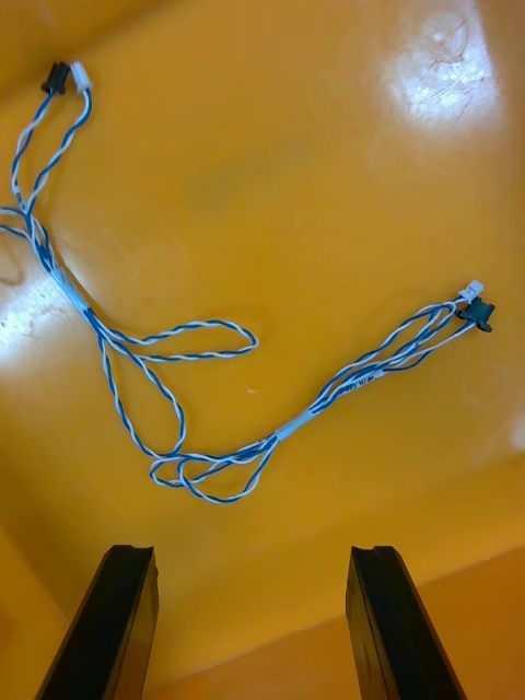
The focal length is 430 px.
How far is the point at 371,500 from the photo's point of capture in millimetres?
194

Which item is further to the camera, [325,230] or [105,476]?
[105,476]

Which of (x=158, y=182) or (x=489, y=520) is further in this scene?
(x=489, y=520)

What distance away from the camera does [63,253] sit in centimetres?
17.1

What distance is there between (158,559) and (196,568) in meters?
0.019

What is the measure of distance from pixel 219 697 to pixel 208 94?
0.262 meters

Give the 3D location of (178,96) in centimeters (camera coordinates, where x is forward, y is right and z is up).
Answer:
(15.8, -2.7, 9.3)

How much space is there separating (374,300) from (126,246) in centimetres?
10.1

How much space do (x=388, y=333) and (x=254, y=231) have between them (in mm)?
68

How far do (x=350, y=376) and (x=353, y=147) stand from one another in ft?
0.291

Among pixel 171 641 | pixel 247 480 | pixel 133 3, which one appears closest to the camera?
pixel 133 3

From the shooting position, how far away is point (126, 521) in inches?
7.82

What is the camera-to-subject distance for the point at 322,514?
19.6 cm

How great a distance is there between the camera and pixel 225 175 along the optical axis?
0.536 ft

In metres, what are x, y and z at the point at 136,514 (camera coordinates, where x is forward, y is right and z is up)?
(0.198, -0.054, -0.076)

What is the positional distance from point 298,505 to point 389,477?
4.3cm

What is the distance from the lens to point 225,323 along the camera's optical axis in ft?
0.540

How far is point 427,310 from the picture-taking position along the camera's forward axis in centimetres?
17.3

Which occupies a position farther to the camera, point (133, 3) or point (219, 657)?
point (219, 657)

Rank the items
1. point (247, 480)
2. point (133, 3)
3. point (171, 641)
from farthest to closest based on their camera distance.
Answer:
1. point (171, 641)
2. point (247, 480)
3. point (133, 3)

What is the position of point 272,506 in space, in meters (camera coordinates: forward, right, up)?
(0.195, 0.009, -0.071)

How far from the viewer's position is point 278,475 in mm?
192

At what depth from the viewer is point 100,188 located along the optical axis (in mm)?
165
